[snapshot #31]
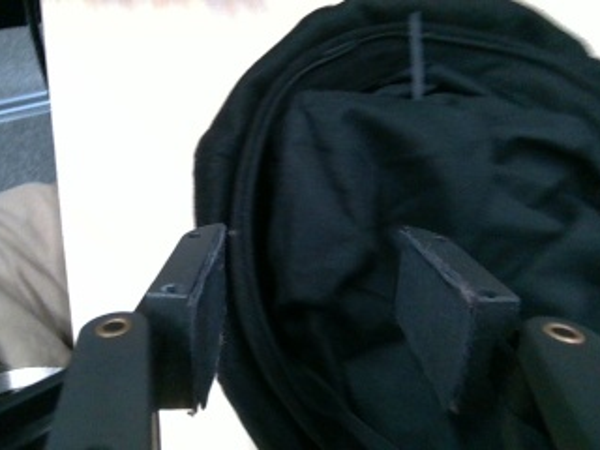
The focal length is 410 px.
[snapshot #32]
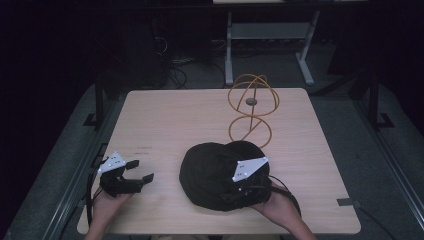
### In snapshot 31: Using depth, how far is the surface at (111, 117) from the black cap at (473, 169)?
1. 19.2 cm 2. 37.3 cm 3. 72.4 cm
1

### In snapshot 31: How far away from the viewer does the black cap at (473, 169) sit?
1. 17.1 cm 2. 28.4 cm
1

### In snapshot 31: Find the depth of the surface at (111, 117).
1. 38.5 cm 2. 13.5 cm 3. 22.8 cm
3

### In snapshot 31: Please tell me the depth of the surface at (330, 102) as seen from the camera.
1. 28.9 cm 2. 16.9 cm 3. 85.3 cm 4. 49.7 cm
2

